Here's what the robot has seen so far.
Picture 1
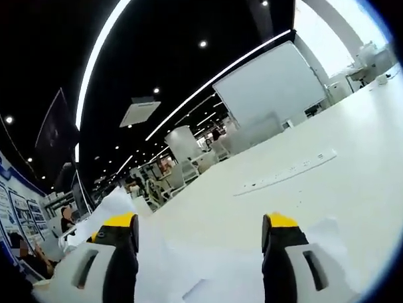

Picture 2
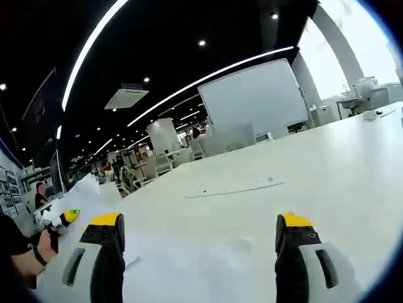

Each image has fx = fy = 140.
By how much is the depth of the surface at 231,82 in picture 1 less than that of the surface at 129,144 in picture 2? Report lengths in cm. 378.5cm
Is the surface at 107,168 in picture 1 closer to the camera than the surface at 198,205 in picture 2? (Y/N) N
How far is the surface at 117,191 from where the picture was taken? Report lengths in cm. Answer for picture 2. 170.3cm
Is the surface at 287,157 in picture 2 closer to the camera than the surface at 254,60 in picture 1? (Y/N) Y
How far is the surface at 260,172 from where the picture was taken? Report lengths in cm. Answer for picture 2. 40.4cm
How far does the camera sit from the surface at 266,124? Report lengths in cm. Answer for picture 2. 109.6cm
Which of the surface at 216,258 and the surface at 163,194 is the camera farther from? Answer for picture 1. the surface at 163,194
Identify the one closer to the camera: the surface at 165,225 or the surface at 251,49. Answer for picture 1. the surface at 165,225
